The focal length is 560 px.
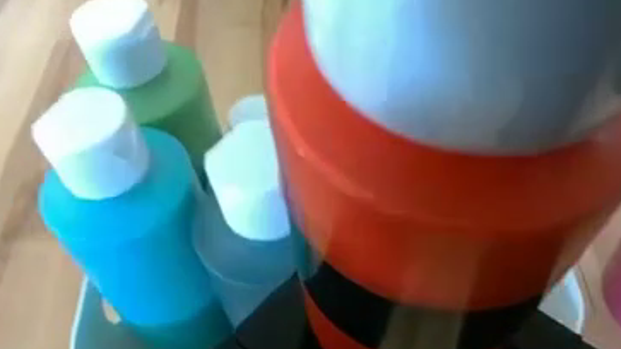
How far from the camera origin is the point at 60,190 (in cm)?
17.3

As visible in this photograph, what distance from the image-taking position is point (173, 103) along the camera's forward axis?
0.20 m

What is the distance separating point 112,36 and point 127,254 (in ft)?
0.24

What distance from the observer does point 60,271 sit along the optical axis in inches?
12.91

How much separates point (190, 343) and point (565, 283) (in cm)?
14.9

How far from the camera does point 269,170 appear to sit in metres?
0.14

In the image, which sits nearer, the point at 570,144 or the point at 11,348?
the point at 570,144

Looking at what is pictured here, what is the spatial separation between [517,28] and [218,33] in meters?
0.45

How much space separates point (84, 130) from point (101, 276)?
0.171ft

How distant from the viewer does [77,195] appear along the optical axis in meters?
0.17

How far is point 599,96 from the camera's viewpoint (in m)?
0.04

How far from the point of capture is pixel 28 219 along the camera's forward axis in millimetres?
355

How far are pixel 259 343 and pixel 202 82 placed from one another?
0.526 feet

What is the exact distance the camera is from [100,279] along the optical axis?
0.19 m

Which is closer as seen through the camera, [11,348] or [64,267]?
[11,348]

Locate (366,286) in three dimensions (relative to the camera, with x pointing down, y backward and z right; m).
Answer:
(0.011, -0.055, 0.006)

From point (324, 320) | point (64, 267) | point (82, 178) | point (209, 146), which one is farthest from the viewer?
point (64, 267)

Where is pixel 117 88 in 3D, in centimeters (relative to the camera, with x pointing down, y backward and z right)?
(-3.1, -20.1, -6.8)

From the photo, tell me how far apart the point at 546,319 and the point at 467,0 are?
0.196ft

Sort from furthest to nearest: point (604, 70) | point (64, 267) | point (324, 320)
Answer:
point (64, 267), point (324, 320), point (604, 70)

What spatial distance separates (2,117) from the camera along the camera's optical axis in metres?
0.42

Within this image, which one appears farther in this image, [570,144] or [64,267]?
[64,267]

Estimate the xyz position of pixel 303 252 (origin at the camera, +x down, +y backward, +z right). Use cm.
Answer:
(0.9, -6.3, -0.1)
